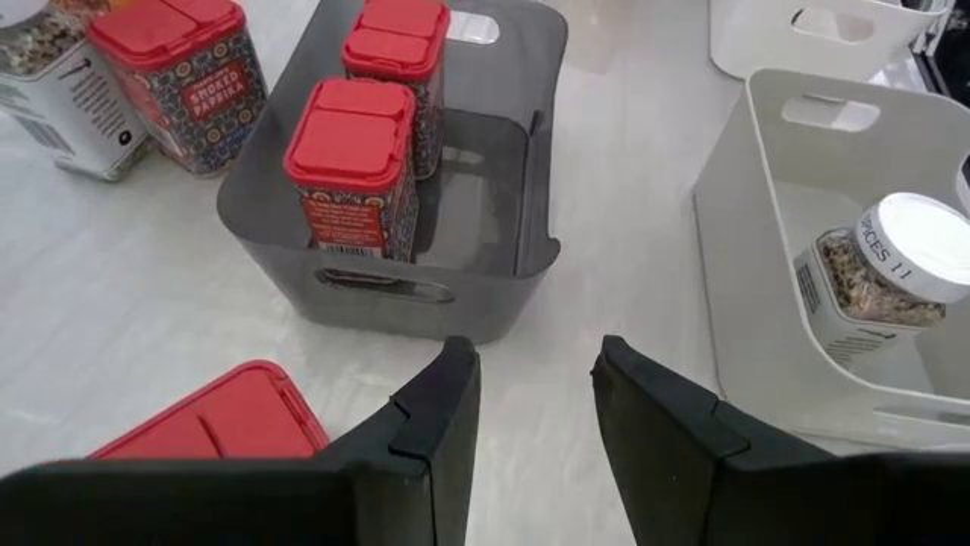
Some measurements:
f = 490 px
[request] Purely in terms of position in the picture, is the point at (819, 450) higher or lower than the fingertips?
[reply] lower
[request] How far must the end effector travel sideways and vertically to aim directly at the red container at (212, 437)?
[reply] 9.9cm left; 4.6cm down
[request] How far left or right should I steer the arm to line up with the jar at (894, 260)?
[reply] 14.1cm right
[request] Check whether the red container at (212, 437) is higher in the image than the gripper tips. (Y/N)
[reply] N
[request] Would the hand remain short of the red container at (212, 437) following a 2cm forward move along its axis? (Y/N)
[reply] Y
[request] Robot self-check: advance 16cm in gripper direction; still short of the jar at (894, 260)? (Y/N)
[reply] N
